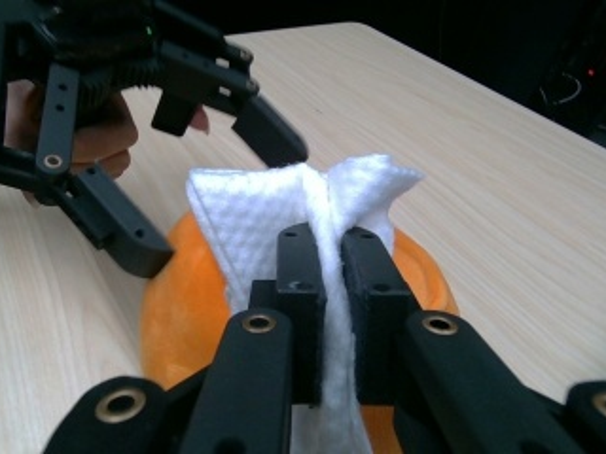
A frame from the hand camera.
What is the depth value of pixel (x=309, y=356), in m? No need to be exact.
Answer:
0.08m.
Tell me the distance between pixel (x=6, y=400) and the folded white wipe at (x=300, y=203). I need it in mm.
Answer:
186mm.
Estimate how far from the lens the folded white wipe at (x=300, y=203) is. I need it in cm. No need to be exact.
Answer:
12cm.
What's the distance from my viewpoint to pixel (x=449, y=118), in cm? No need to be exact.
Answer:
47cm.
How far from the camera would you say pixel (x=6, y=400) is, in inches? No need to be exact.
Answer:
8in.
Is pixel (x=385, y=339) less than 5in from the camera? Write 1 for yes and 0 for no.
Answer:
1
